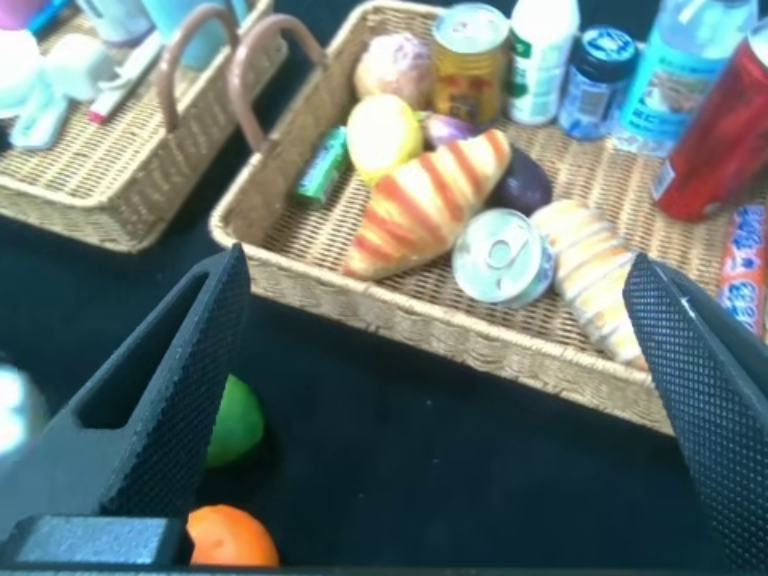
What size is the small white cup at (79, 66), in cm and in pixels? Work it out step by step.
Actual size ≈ 6.1 cm
Edges: (56, 85), (104, 48)
Size in the image = √((104 - 56)² + (85 - 48)²) = 61 px
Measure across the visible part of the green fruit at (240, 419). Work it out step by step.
Actual size ≈ 4.6 cm
Edges: (229, 461), (249, 390)
Size in the image = √((249 - 229)² + (461 - 390)²) = 74 px
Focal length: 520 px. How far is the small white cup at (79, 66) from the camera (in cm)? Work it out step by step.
Distance = focal length × actual size / size in the image = 520 × 6.1 / 61 = 52.0 cm
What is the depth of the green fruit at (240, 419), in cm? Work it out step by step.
Distance = focal length × actual size / size in the image = 520 × 4.6 / 74 = 32.3 cm
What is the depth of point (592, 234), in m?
0.37
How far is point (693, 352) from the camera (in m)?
0.10
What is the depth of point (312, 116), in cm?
45.6
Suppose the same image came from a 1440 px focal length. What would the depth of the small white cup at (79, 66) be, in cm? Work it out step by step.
Distance = focal length × actual size / size in the image = 1440 × 6.1 / 61 = 144.0 cm
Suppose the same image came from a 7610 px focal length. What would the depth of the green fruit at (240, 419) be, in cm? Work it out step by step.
Distance = focal length × actual size / size in the image = 7610 × 4.6 / 74 = 473.1 cm
